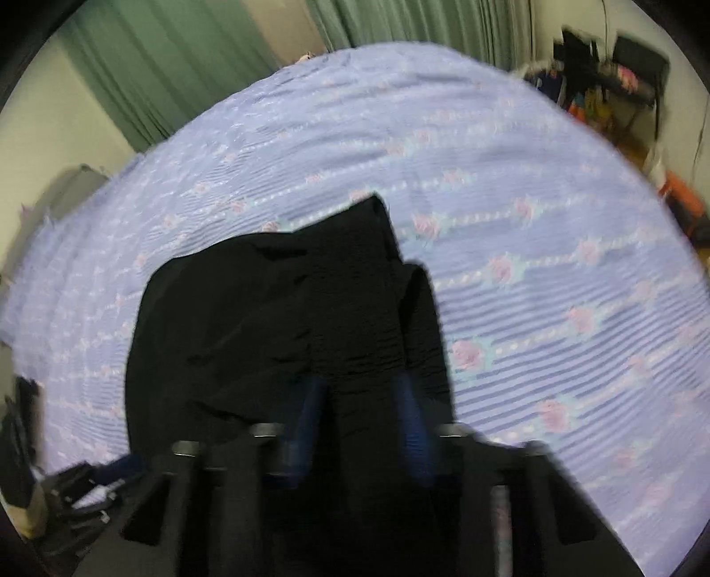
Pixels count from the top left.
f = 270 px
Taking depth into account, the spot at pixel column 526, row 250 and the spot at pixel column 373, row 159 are 17 centimetres apart.
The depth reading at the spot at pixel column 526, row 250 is 16 centimetres.
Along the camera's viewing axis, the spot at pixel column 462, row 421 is 13 centimetres out.
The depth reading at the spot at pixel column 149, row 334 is 19 centimetres.
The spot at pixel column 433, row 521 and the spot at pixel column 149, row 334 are 25 centimetres apart.
